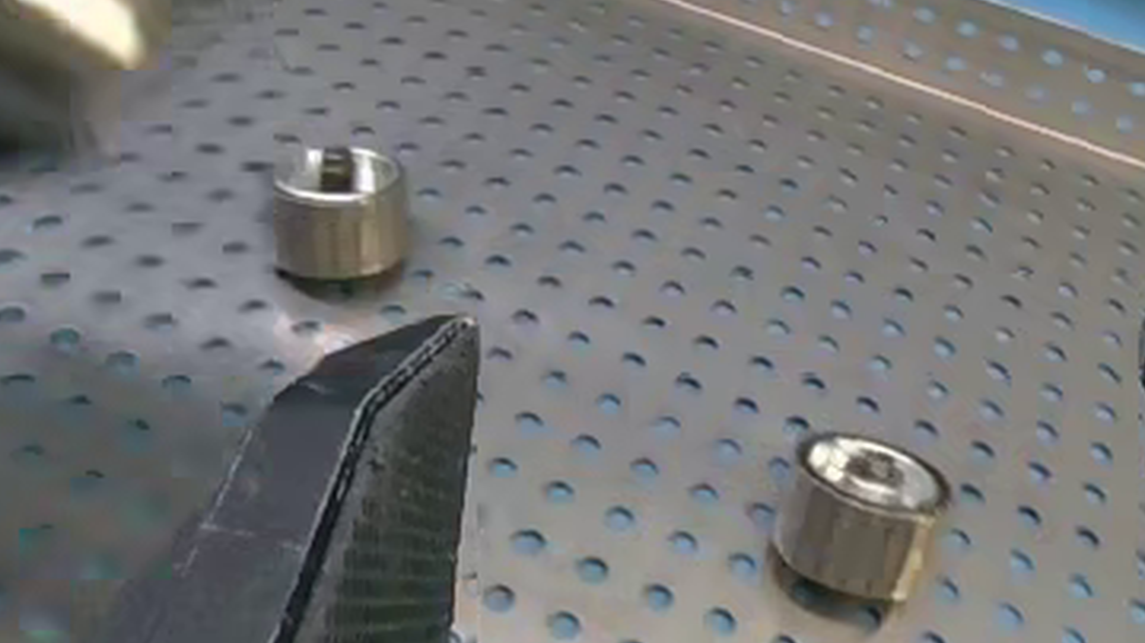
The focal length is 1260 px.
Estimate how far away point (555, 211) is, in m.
0.350
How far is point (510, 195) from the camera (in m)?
0.351
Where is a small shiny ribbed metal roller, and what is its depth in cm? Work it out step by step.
Position in the image: (860, 507)
Edge pixels: (785, 492), (927, 539)
Apparent size = √((927 − 785)² + (539 − 492)²) = 150 px
Actual size ≈ 3.1 cm
Depth = focal length × actual size ÷ apparent size = 1260 × 3.1 ÷ 150 = 26.0 cm
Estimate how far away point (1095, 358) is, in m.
0.345
